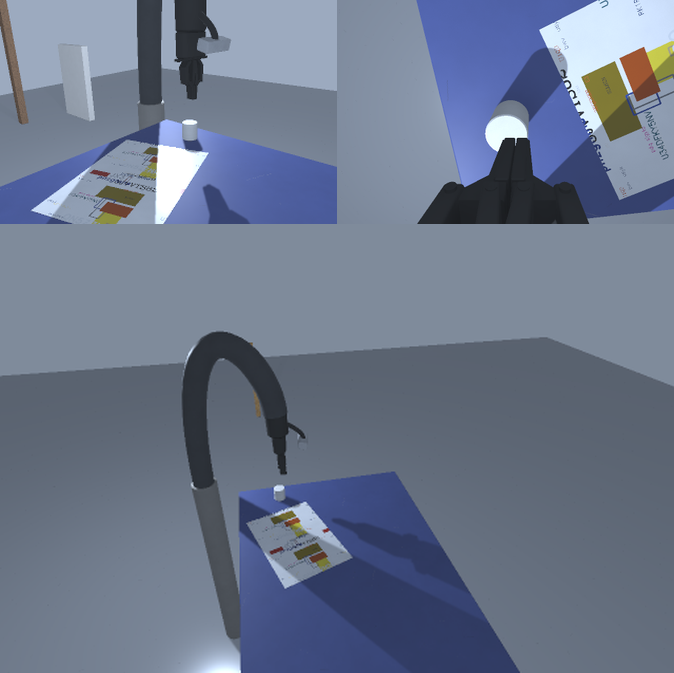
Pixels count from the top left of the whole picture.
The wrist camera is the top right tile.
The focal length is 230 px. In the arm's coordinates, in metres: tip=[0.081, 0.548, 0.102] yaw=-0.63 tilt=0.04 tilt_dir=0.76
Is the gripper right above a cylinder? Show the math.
Cylinder: pixel (507, 123)
Spot straight below the gripper: (524, 97)
Offset right in the image ≈ -0.013 m
Offset up in the image ≈ -0.009 m
Image right, in the arm's axes = (cos(yaw), sin(yaw)) = (cos(-0.63), sin(-0.63)) = (0.808, -0.589)
Image up, in the arm's axes = (-sin(yaw), cos(yaw)) = (0.589, 0.808)
Move = offset right * image right + offset up * image up = -0.013 * (0.808, -0.589) + (-0.009) * (0.589, 0.808) = (-0.016, 0.000) m
New position = tip + move = (0.081, 0.548) + (-0.016, 0.000) = (0.065, 0.548) m
Length of the move = sqrt((-0.016)^2 + 0.000^2) = 0.016 m
Lined up (within 0.02 m)? 0.016 < 0.02, so yes
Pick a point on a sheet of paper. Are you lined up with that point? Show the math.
Sheet of paper: pixel (672, 63)
Spot straight below the gripper: (524, 97)
Offset right in the image ≈ 0.146 m
Offset up in the image ≈ 0.034 m
Image right, in the arm's axes = (cos(yaw), sin(yaw)) = (cos(-0.63), sin(-0.63)) = (0.808, -0.589)
Image up, in the arm's axes = (-sin(yaw), cos(yaw)) = (0.589, 0.808)
Move = offset right * image right + offset up * image up = 0.146 * (0.808, -0.589) + 0.034 * (0.589, 0.808) = (0.138, -0.059) m
New position = tip + move = (0.081, 0.548) + (0.138, -0.059) = (0.219, 0.489) m
Length of the move = sqrt(0.138^2 + (-0.059)^2) = 0.150 m
Lined up (within 0.02 m)? 0.150 >= 0.02, so no
